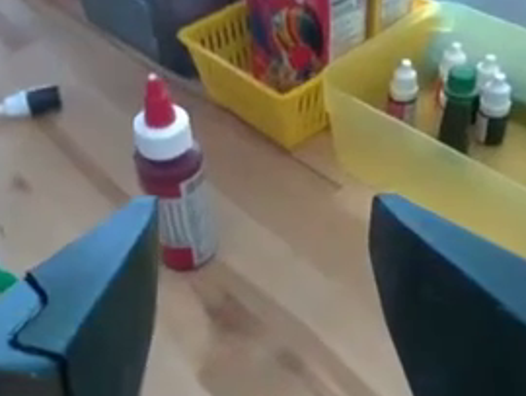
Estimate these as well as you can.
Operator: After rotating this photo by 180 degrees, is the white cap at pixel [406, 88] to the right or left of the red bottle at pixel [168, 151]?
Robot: Left
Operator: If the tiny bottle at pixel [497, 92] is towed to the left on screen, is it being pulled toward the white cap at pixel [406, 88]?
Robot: Yes
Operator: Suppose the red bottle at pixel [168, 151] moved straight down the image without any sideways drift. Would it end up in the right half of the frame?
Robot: No
